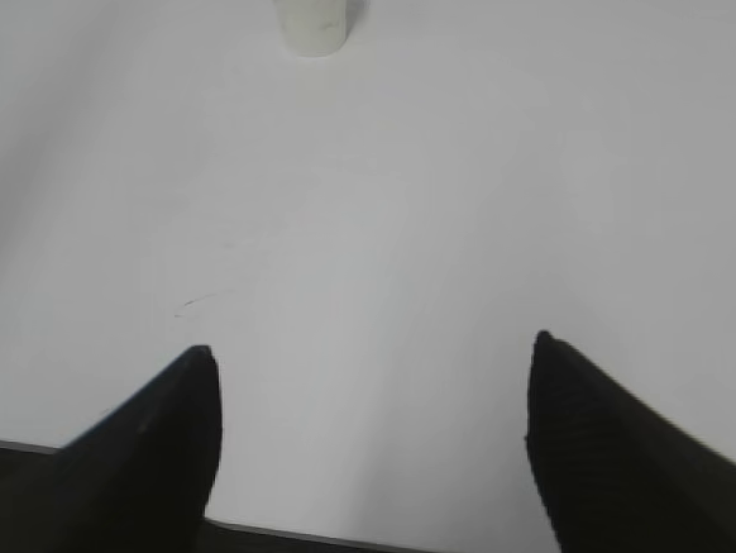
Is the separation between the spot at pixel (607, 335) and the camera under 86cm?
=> yep
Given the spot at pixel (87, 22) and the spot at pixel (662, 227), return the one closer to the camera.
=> the spot at pixel (662, 227)
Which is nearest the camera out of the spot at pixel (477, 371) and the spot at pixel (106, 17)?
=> the spot at pixel (477, 371)
